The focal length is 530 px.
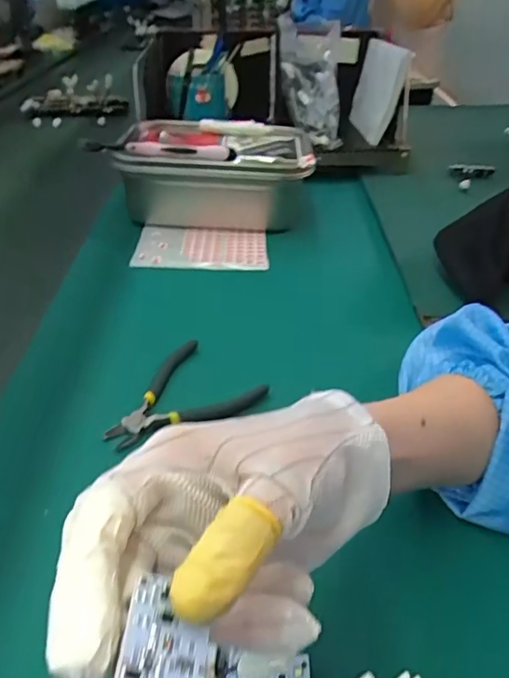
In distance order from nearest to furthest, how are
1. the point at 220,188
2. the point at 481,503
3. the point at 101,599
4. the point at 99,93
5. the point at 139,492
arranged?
the point at 101,599, the point at 139,492, the point at 481,503, the point at 220,188, the point at 99,93

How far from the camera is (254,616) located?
16.8 cm

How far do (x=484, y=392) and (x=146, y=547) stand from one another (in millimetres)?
244

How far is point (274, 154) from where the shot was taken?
2.191ft

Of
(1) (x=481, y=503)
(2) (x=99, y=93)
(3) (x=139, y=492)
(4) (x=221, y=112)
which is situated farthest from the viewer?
(2) (x=99, y=93)

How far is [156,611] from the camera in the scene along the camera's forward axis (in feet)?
0.482

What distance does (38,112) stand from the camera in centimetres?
115.2

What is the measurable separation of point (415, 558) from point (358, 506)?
0.135m

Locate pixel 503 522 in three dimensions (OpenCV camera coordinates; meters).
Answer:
(0.154, 0.114, 0.329)

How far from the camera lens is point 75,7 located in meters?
2.245

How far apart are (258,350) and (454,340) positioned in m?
0.479

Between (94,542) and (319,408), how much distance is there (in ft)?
0.337

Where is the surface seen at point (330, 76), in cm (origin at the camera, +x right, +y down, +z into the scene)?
(11.6, -40.2, 81.5)

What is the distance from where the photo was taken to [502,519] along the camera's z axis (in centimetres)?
32.6

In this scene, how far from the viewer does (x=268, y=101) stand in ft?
3.579

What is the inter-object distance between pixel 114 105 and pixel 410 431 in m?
1.155

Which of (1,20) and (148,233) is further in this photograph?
(1,20)

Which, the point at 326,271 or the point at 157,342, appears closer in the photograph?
the point at 326,271

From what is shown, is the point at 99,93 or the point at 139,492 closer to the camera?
the point at 139,492

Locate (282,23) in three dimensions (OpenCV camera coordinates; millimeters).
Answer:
(45, -521, 879)

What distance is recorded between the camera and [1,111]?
44.24 inches

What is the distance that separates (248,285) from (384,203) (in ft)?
0.714

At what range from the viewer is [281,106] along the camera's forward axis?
0.948 m
